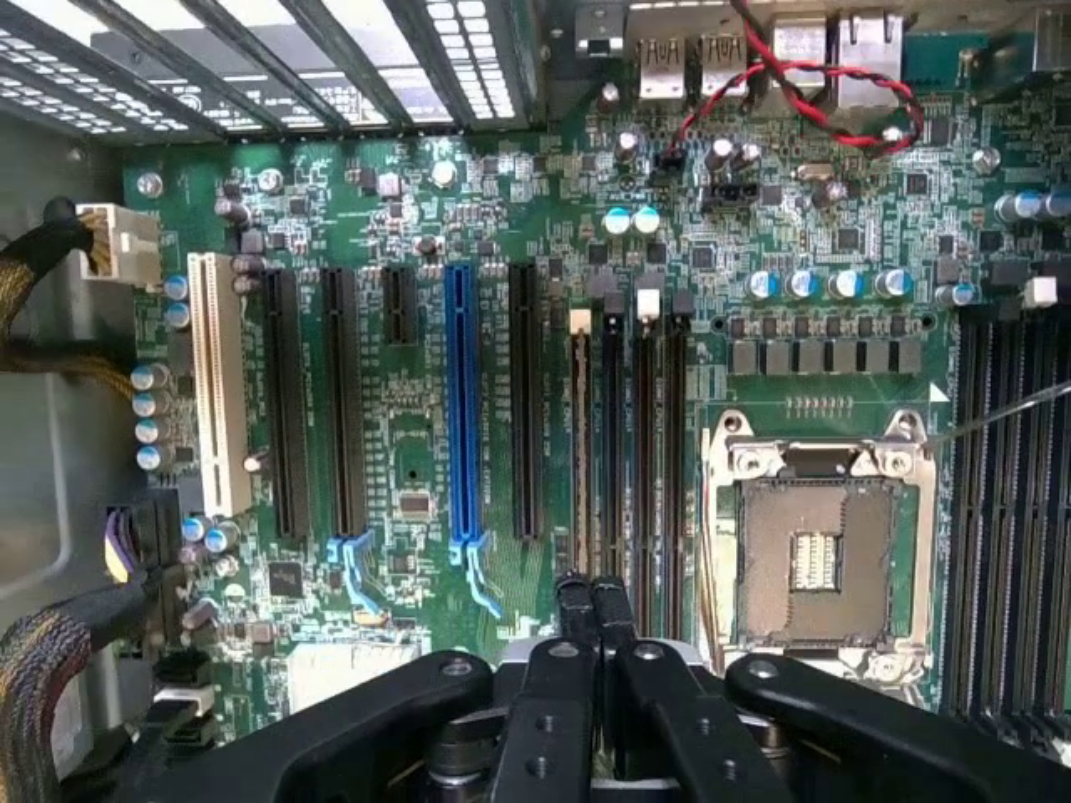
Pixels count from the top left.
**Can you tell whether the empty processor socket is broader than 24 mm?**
yes

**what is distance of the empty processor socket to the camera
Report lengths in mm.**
218

